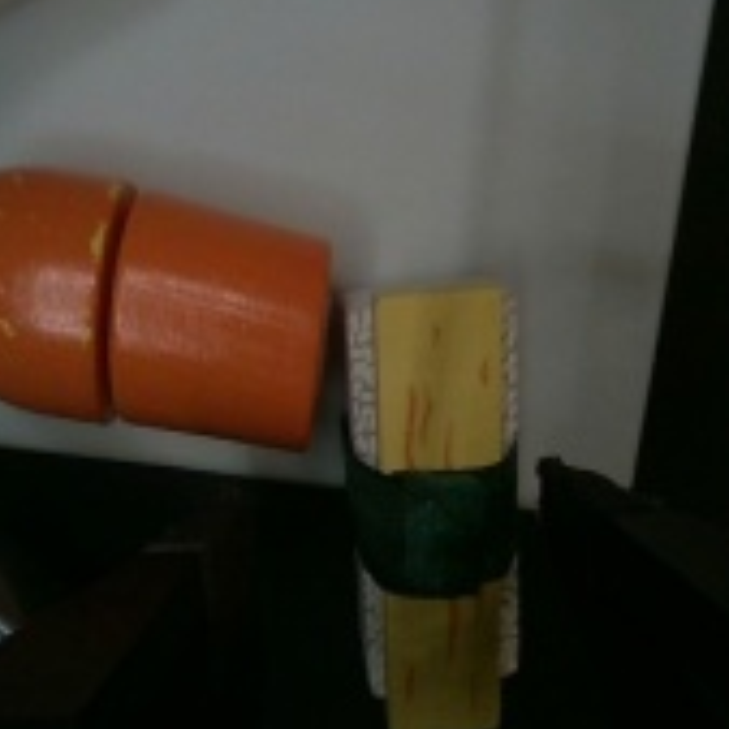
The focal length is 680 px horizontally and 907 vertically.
point <191, 325> depth value ... 13.2 cm
viewer distance to the toy carrot at pixel <131, 299> ... 13.1 cm
distance from the toy carrot at pixel <131, 299> to the sushi at pixel <429, 493> ... 6.7 cm
point <506, 28>–point <53, 45> distance ... 10.2 cm
point <53, 45> depth estimate ... 15.0 cm
point <191, 325> to point <84, 291> straight line ... 2.1 cm
farther from viewpoint point <588, 6> vs point <84, 291> ... Point <588, 6>
